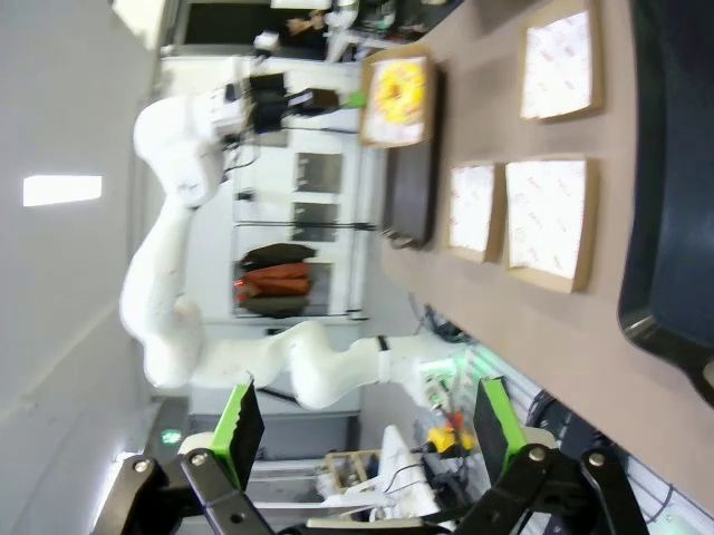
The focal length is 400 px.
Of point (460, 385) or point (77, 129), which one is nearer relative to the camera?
point (460, 385)

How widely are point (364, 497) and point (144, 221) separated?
403.5cm

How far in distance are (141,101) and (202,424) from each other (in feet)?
12.73

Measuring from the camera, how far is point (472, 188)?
0.60 m

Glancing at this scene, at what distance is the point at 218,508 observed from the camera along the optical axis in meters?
0.08

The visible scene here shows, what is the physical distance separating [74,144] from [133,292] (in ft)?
8.61

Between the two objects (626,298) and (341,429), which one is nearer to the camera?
(626,298)

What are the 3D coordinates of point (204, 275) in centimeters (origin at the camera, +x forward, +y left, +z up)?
(427.9, 171.3, 2.3)

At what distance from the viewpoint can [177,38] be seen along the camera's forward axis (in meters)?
4.03

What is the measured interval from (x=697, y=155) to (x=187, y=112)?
61.4cm

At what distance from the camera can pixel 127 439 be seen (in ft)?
11.31

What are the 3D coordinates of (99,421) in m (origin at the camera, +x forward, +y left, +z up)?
(2.822, 2.226, -1.239)

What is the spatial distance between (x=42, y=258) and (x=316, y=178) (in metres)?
3.01

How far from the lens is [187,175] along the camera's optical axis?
560 mm

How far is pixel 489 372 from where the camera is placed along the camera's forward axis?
32.62 inches

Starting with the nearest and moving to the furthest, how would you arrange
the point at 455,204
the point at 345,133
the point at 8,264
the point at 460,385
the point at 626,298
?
the point at 626,298
the point at 455,204
the point at 460,385
the point at 8,264
the point at 345,133

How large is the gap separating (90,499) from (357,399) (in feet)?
10.57

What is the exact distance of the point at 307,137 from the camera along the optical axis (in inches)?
171.54

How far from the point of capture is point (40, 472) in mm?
1729

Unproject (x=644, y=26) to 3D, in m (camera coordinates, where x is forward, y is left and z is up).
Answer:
(0.250, -0.263, 0.232)

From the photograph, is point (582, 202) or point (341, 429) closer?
point (582, 202)

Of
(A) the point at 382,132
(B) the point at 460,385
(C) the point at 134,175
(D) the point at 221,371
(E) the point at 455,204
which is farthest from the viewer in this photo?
(C) the point at 134,175

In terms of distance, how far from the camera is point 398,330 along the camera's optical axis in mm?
3492
